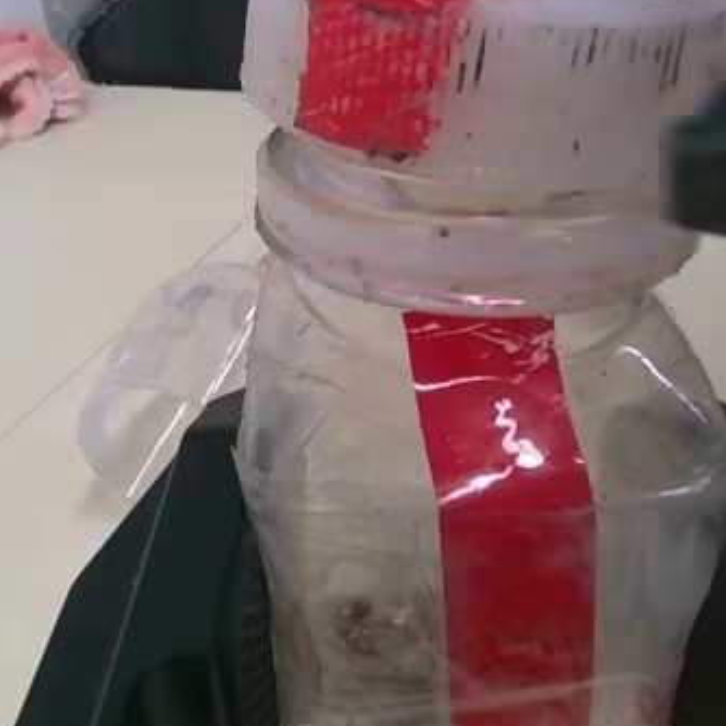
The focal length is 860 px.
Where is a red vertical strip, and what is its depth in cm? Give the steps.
Location: (514, 487)
Edges: (444, 583), (593, 569)
Apparent span = √((593 - 444)² + (583 - 569)²) = 150 px
Physical span ≈ 1.1 cm
Depth = focal length · physical span / apparent span = 860 · 1.1 / 150 = 6.3 cm
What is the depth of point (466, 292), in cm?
6.1
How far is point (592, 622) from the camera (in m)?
0.063
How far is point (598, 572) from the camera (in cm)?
6.1
